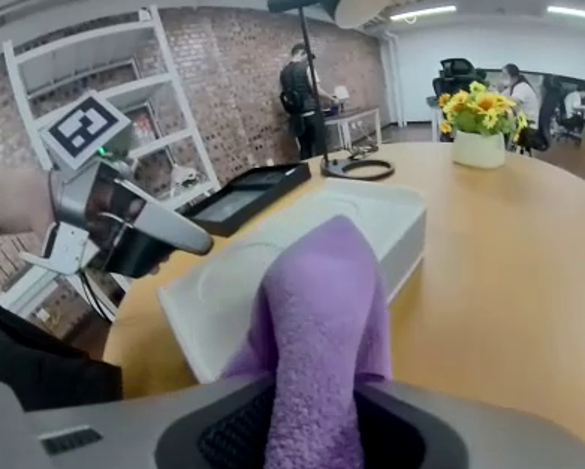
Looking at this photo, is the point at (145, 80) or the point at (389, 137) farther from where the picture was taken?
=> the point at (389, 137)
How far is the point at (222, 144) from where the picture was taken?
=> 240.1 centimetres
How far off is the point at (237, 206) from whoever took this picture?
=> 56.1 centimetres
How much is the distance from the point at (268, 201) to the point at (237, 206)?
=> 10.4 centimetres
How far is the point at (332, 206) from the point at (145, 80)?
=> 172.5 centimetres
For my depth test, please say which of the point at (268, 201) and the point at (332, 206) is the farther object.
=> the point at (268, 201)
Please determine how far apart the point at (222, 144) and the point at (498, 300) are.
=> 266.0 centimetres
